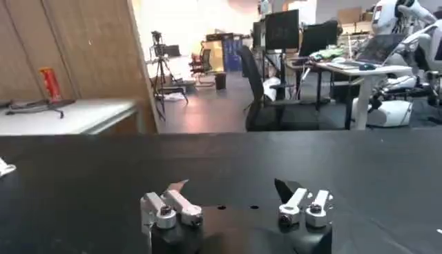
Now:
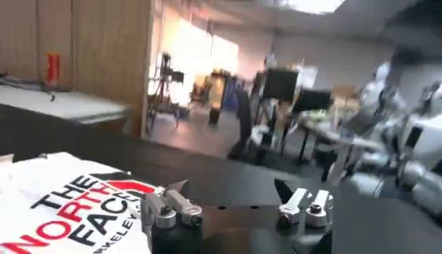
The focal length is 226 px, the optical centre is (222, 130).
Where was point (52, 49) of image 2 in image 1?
[44, 64]
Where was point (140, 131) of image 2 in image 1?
[154, 120]
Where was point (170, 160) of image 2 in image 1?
[194, 150]
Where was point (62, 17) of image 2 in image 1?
[39, 27]
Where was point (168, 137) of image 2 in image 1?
[181, 115]
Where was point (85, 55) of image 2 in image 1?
[77, 60]
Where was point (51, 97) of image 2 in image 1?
[60, 114]
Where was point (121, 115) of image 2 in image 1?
[132, 110]
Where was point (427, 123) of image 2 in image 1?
out of view
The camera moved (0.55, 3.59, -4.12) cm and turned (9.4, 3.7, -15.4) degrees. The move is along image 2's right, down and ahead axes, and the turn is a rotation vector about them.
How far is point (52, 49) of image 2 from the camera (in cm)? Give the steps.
Same point in image 1: (44, 64)
Lens distortion: small
Without the rotation = (44, 64) rotated by (-9.4, -3.7, 15.4) degrees = (49, 54)
Disparity in y = 54 - 49 = 5 px, too small to triangulate
Depth by eye ≈ 156.6 cm
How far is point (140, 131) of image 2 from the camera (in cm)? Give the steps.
Same point in image 1: (154, 120)
Lens distortion: small
Without the rotation = (154, 120) rotated by (-9.4, -3.7, 15.4) degrees = (138, 137)
Disparity in y = 137 - 131 = 6 px, too small to triangulate
Depth by eye ≈ 128.0 cm
